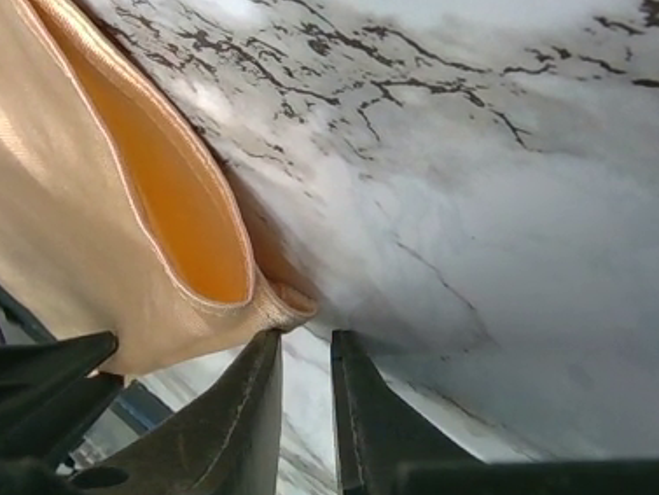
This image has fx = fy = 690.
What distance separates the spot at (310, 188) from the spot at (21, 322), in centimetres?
approx. 47.1 centimetres
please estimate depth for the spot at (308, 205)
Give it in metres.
approx. 0.123 metres
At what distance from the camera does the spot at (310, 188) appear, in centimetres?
approx. 11.9 centimetres
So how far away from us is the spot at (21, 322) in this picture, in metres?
approx. 0.523 metres
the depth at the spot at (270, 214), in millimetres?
approx. 135 millimetres
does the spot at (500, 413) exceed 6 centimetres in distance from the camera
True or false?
true
